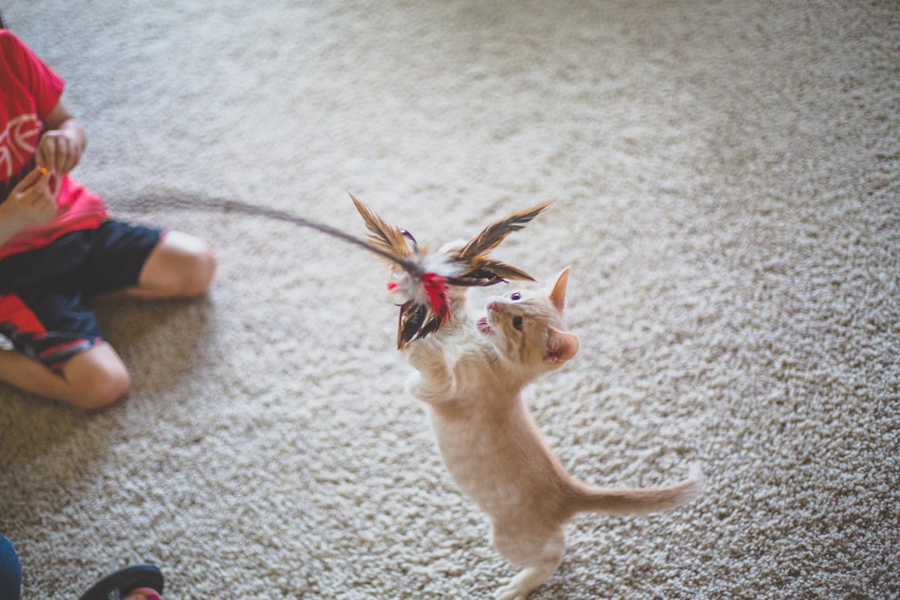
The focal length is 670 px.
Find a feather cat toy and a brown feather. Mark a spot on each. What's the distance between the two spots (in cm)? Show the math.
Feather cat toy: at (402, 251), depth ≈ 66.8 cm
Brown feather: at (499, 232), depth ≈ 67.3 cm
Difference in the image plane ≈ 9.9 cm
Depth difference = 67.3 - 66.8 = 0.5 cm
Straight-line distance = √(difference in the image plane² + depth difference²) = √(9.9² + 0.5²) = 9.9 cm
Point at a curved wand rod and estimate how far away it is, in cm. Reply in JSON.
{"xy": [274, 216], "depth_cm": 59.7}
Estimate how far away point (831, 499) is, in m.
0.975
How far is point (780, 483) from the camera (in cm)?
99.7
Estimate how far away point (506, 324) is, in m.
0.773
